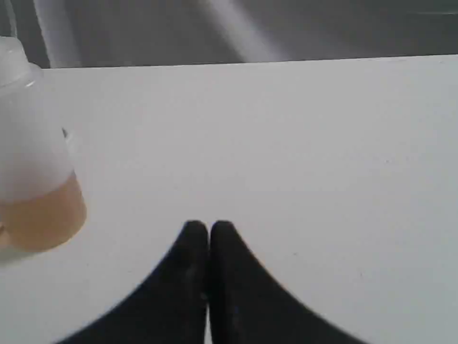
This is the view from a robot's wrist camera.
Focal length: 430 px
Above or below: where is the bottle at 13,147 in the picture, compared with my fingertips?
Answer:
Above.
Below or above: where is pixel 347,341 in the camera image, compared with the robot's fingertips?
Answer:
Below.
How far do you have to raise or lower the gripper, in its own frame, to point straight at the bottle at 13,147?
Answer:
Down 4.1 centimeters.
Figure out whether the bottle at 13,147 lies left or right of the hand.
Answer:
Left.
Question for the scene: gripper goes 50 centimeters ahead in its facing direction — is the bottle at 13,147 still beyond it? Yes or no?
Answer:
No.
